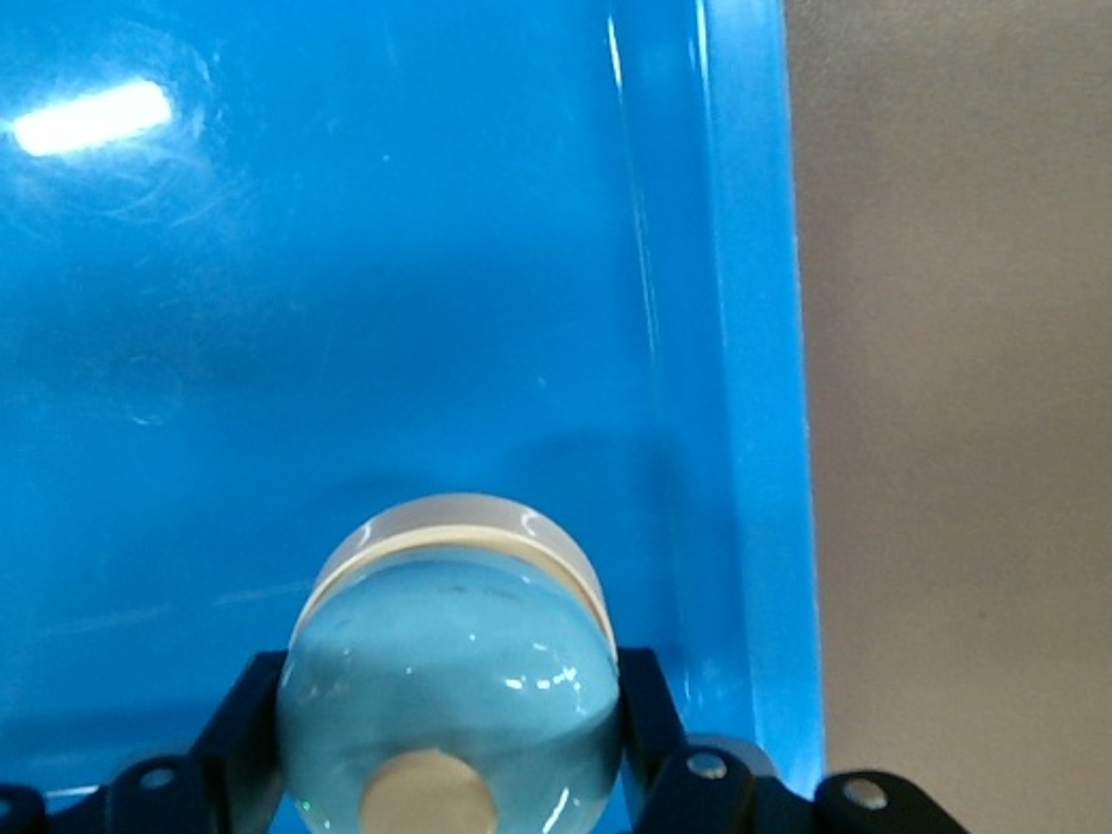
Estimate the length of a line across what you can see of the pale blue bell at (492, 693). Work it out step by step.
Real span: about 5.4 cm
Opposite edges: (276, 693), (619, 693)
Span in pixels = 619 - 276 = 343 px
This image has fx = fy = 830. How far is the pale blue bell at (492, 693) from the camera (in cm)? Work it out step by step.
Distance = focal length * real span / span in pixels = 830 * 5.4 / 343 = 13.1 cm
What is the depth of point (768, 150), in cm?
13.8
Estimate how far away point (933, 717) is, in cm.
20.6
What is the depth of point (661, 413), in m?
0.180
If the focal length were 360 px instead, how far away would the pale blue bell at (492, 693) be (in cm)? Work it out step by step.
Distance = focal length * real span / span in pixels = 360 * 5.4 / 343 = 5.7 cm
